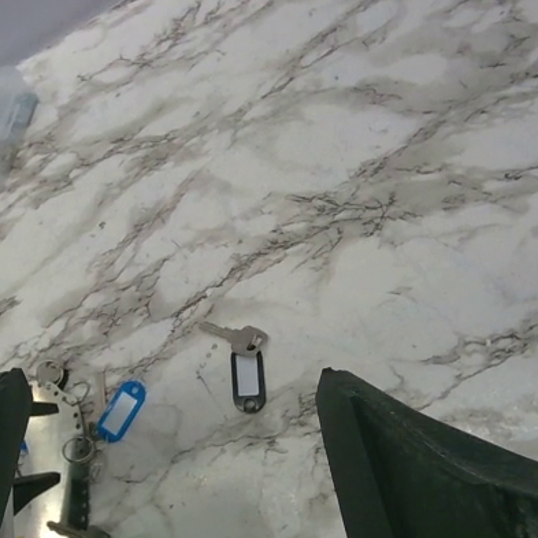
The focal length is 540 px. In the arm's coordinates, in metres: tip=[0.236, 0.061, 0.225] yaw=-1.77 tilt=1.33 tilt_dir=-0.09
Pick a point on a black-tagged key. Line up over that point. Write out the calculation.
Black-tagged key: at (248, 377)
Spot straight below the gripper: (330, 482)
Error right in the image ≈ -0.046 m
Error up in the image ≈ 0.072 m
Image right, in the arm's axes = (cos(yaw), sin(yaw)) = (cos(-1.77), sin(-1.77)) = (-0.198, -0.980)
Image up, in the arm's axes = (-sin(yaw), cos(yaw)) = (0.980, -0.198)
Move = error right × image right + error up × image up = -0.046 × (-0.198, -0.980) + 0.072 × (0.980, -0.198) = (0.080, 0.031) m
New position = tip + move = (0.236, 0.061) + (0.080, 0.031) = (0.316, 0.092) m
Distance to move = √(0.080² + 0.031²) = 0.086 m
Lined up before the move (within 0.02 m)? 0.086 ≥ 0.02, so no
